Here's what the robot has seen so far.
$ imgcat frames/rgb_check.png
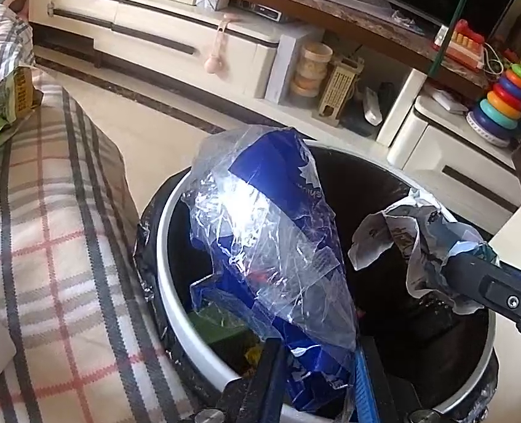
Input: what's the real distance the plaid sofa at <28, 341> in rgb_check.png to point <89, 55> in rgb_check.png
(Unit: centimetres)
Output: 141.3
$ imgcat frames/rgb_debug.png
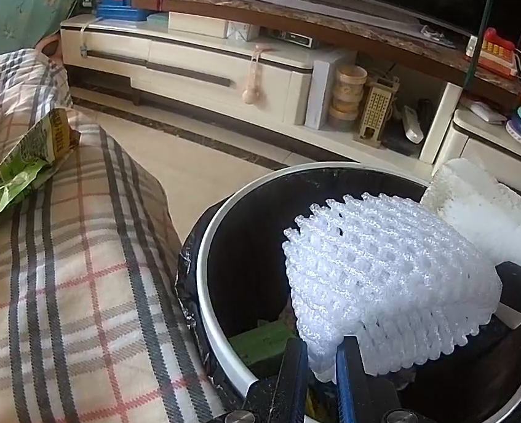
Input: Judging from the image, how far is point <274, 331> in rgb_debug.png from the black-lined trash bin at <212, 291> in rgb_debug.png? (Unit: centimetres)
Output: 9.1
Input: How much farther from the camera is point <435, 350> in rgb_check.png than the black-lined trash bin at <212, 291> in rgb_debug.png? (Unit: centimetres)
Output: 4.2
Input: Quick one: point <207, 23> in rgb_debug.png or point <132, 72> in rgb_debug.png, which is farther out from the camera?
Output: point <132, 72> in rgb_debug.png
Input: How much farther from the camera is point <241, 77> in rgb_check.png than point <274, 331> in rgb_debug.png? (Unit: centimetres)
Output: 82.5
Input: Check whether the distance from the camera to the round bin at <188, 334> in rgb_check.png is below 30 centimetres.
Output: Yes.
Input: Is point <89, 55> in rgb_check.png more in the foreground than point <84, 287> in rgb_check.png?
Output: No.
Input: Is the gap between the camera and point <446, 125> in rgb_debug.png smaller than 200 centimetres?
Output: Yes.
